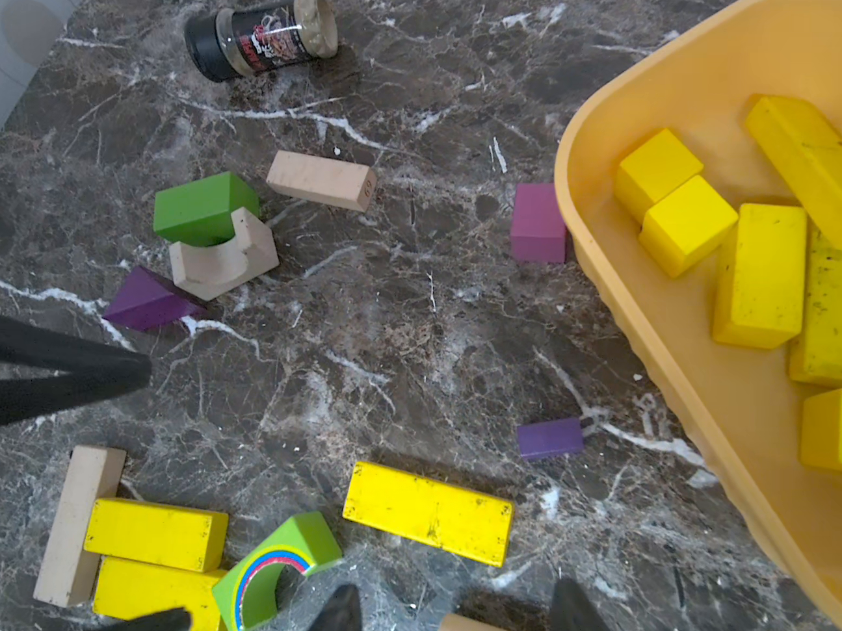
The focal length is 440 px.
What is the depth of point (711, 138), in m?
0.246
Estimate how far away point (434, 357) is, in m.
0.264
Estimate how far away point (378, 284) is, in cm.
28.4
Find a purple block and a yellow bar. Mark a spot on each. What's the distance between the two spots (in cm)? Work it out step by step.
Purple block: pixel (538, 231), depth ≈ 23.5 cm
Yellow bar: pixel (460, 520), depth ≈ 22.5 cm
Gap across the image ≈ 14.7 cm
Depth gap = 23.5 - 22.5 = 1.0 cm
Total distance = sqrt(gap across the image^2 + depth gap^2) = sqrt(14.7^2 + 1.0^2) = 14.7 cm
